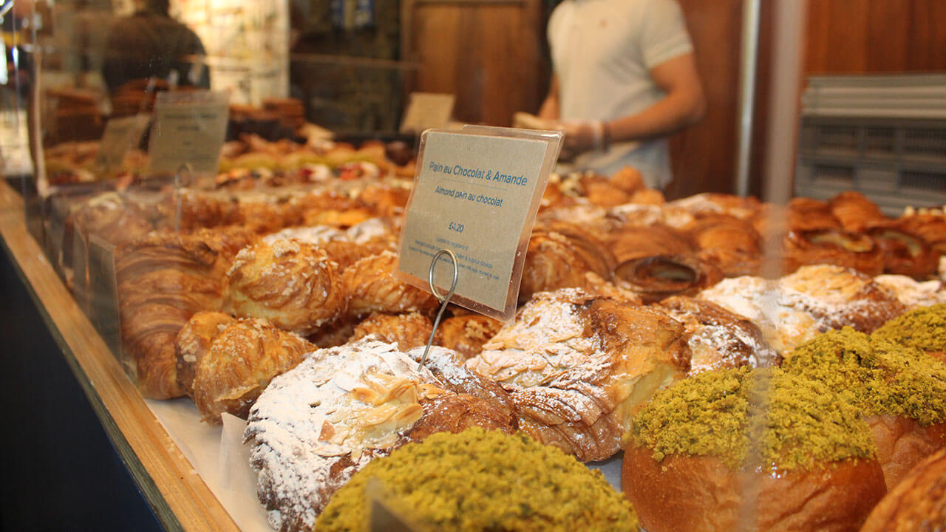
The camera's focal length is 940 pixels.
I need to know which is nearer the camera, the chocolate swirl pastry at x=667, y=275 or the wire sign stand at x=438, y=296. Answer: Pretty sure it's the wire sign stand.
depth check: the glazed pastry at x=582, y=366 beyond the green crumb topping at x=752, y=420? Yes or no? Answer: Yes
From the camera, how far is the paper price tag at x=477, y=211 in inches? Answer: Roughly 19.3 inches.
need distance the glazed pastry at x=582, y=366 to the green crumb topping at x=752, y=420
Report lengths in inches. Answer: Somewhere around 4.4 inches.
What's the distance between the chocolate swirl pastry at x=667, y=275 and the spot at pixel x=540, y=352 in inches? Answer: Approximately 9.8 inches.
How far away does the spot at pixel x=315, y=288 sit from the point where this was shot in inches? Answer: The camera is 22.4 inches from the spot at pixel x=315, y=288.
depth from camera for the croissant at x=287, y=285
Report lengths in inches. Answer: The camera is 22.1 inches from the croissant at x=287, y=285.
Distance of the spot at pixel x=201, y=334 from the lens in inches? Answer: 21.1 inches or so.
